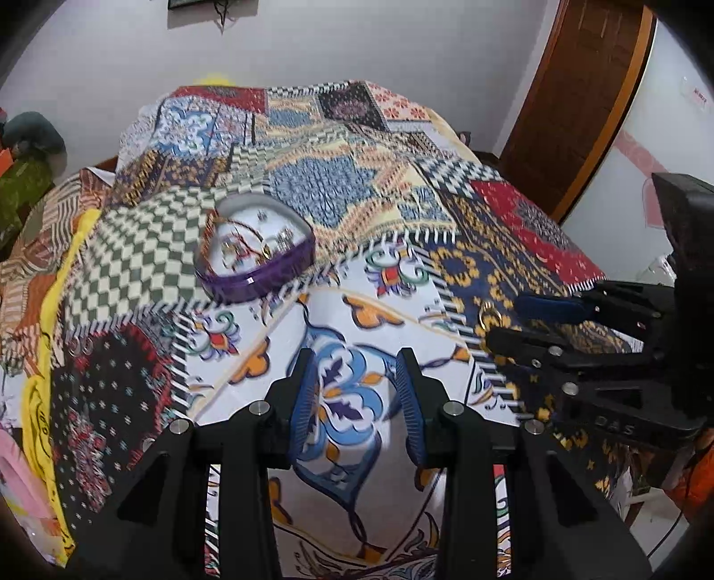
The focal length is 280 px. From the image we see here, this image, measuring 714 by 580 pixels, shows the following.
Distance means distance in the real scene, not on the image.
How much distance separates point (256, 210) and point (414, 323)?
172 mm

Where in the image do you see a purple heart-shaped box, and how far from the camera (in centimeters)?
[256, 250], 20.7 centimeters

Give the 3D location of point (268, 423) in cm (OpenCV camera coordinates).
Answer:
(-2.7, 4.1, 7.2)

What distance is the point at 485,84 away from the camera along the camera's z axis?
1353 mm

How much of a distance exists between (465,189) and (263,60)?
1.244m

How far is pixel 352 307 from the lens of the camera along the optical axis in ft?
0.577

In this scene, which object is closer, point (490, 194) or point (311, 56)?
point (490, 194)

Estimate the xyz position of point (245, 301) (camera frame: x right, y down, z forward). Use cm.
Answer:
(-9.0, 1.1, 20.7)

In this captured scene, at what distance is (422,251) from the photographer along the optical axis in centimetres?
21.0

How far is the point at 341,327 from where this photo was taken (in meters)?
0.166

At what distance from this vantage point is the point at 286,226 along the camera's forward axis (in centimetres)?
21.9

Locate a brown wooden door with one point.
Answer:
(580, 89)

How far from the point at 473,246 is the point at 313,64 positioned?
1.349m

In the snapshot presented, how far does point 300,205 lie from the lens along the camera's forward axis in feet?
0.889

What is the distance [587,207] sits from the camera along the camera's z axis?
0.867m

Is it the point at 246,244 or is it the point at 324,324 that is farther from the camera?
the point at 246,244

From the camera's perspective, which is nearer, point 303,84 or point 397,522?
point 397,522

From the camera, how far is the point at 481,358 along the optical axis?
154 mm

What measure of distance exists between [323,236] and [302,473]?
0.200 m
